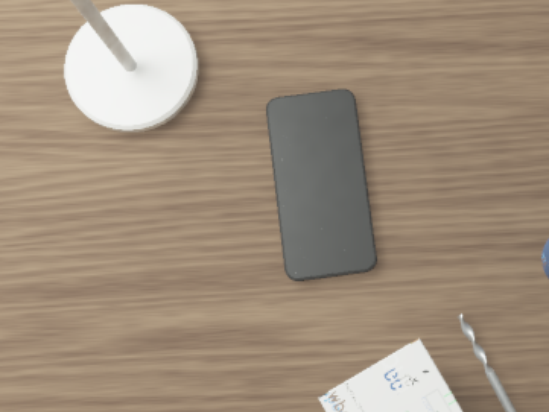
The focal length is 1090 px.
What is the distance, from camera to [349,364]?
879 millimetres

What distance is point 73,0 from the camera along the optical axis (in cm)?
78.7

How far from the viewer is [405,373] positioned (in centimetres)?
68.0

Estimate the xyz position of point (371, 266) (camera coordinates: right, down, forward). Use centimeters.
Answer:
(7.9, 4.9, 88.5)

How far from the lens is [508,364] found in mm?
863

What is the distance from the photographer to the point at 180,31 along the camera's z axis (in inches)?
36.93

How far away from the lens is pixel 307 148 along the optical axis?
2.988 feet

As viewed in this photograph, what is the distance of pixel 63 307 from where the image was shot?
91.6 cm

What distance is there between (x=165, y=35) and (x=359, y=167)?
0.199 meters

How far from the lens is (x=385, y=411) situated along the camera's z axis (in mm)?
677

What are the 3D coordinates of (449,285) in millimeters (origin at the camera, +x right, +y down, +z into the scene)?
(142, 65, 882)

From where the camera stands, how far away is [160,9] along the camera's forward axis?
95.9cm

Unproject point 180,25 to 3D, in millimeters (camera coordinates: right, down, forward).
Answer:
(-78, -152, 941)
